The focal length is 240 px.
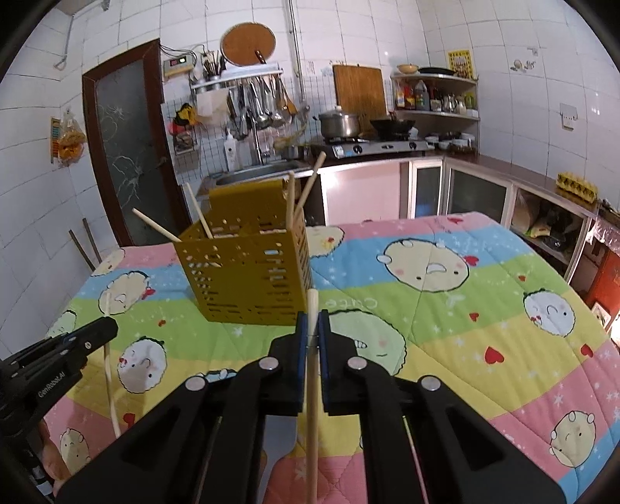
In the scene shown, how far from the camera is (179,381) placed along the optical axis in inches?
8.85

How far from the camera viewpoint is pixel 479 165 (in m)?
1.094

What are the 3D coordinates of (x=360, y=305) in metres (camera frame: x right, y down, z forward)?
(0.066, 0.067, 0.307)

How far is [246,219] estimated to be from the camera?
31.1cm

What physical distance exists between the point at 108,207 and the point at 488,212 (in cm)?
256.4

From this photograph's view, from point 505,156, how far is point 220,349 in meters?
2.104

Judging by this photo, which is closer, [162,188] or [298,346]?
[298,346]

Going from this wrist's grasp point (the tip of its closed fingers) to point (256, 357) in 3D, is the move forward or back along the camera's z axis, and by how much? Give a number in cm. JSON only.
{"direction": "forward", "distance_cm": 12.5}

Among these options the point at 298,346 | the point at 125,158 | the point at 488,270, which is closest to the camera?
the point at 298,346

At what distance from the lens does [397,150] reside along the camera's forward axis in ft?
4.194

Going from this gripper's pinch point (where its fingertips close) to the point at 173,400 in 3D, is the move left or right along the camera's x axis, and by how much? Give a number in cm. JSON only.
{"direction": "left", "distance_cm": 4.1}

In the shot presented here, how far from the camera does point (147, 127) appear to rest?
114.0 centimetres

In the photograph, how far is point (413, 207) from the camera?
143.6cm

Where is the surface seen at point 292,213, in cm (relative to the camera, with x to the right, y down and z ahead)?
(-1.9, -4.2, 24.4)

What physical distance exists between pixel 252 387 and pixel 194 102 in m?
1.589

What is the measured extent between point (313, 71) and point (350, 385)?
72.17 inches

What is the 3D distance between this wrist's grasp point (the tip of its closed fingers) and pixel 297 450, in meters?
0.140

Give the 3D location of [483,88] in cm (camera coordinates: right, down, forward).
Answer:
(137.2, -132.0, 117.1)

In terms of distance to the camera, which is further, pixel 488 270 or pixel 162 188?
pixel 162 188

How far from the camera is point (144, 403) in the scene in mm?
190

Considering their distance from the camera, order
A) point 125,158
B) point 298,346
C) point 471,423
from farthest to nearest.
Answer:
point 125,158
point 298,346
point 471,423

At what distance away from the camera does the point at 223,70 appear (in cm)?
110.3

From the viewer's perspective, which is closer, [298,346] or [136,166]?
[298,346]

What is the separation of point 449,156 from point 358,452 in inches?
67.24

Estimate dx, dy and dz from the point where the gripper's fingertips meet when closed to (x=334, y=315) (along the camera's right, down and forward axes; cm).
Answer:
(2.9, 4.0, 16.6)

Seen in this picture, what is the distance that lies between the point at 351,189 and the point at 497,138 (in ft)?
4.435

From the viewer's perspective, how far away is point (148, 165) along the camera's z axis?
49.81 inches
